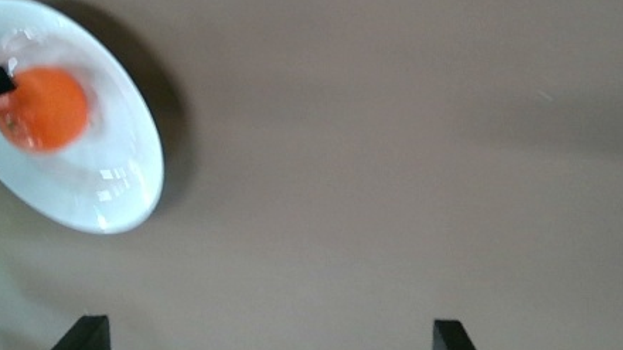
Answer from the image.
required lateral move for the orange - left
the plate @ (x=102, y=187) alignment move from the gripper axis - left by 18.3 cm, then down by 3.3 cm
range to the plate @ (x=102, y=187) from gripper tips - 39.7 cm
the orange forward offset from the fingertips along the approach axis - 28.1 cm
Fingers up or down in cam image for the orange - up
